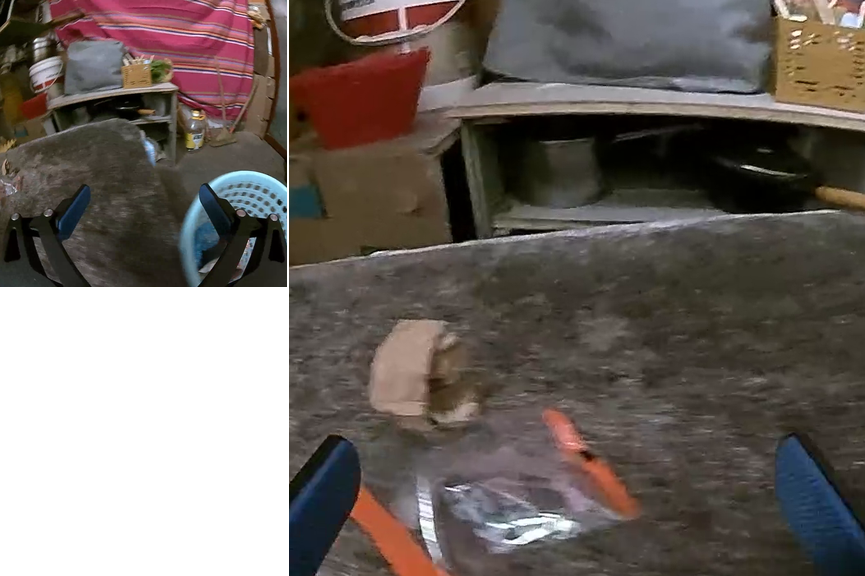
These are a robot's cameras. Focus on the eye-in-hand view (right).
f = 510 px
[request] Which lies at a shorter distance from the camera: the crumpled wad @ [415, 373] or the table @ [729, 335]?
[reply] The crumpled wad sits closer.
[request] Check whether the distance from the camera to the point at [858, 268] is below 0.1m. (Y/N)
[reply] N
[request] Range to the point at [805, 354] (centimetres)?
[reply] I'd say 26.7cm.
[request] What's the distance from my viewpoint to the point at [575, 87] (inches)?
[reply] It's roughly 30.3in from the lens.
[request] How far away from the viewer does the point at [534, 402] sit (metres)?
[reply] The depth is 0.249m.
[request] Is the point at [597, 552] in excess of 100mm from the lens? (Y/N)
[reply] Y
